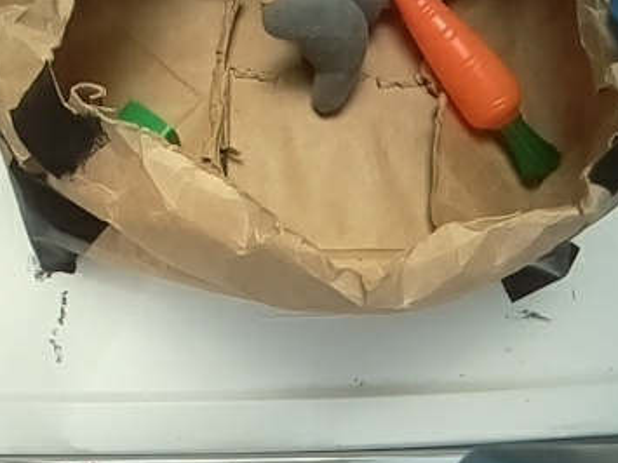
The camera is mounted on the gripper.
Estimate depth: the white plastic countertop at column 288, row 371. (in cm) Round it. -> 28 centimeters
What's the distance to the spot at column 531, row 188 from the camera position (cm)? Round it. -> 31 centimeters
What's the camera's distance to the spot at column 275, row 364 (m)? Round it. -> 0.28 meters
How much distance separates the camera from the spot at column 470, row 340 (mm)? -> 292 millimeters
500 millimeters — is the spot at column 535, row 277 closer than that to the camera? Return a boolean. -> true
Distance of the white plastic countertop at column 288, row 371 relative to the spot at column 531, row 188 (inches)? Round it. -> 6 inches
